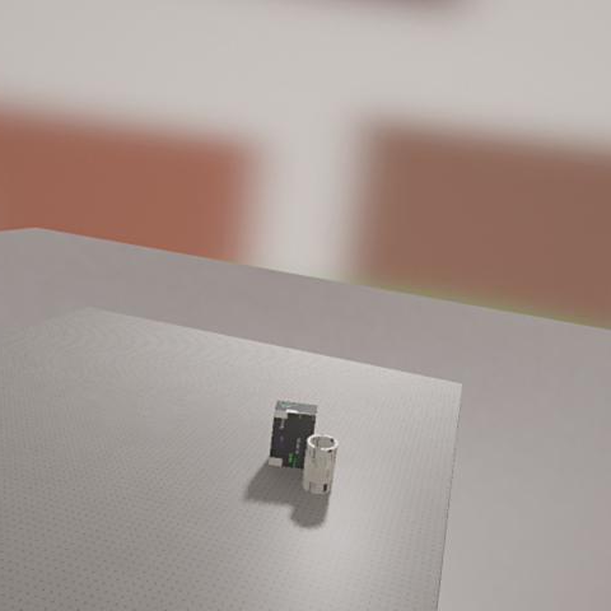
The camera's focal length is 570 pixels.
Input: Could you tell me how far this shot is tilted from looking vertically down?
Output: approximately 75°
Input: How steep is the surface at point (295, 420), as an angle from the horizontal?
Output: approximately 89°
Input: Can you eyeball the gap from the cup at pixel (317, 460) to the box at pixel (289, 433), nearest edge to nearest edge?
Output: approximately 0.9 inches
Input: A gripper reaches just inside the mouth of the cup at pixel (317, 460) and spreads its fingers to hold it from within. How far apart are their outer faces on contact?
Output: approximately 1.7 inches
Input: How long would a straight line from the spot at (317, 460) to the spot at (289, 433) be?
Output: approximately 3.5 inches
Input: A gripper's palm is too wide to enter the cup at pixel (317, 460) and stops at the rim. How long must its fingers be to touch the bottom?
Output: approximately 3.0 inches
